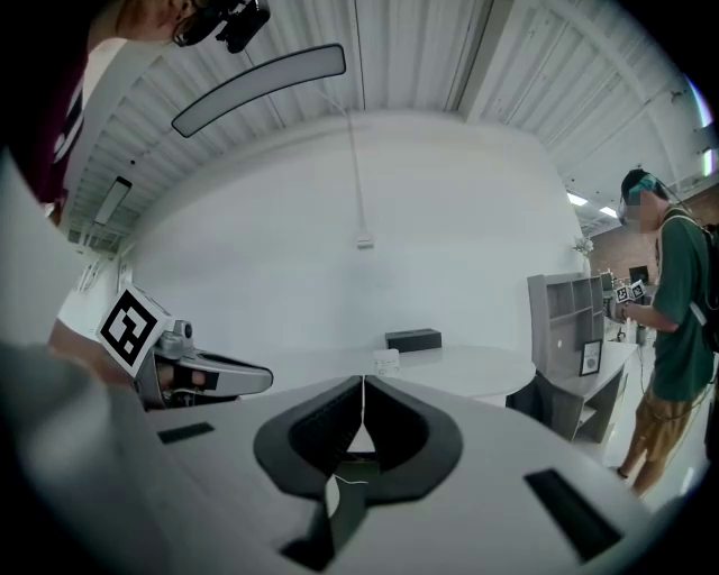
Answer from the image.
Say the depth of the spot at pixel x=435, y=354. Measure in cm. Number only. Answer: 60.8
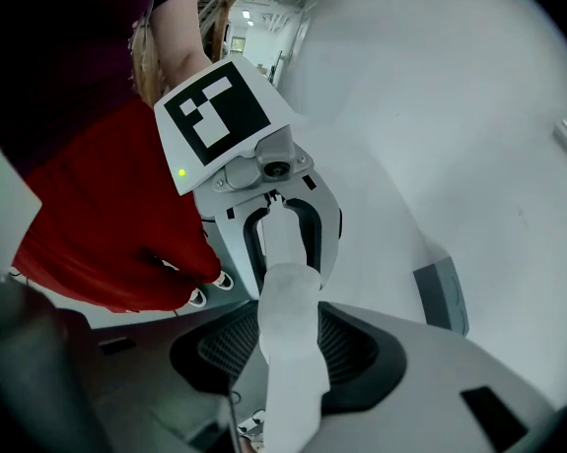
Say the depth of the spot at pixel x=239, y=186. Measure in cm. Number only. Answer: 11.8
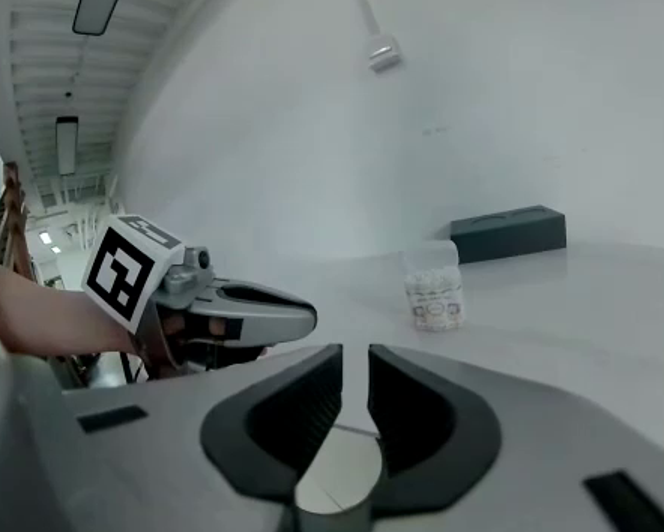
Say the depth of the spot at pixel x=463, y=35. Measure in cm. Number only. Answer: 33.0
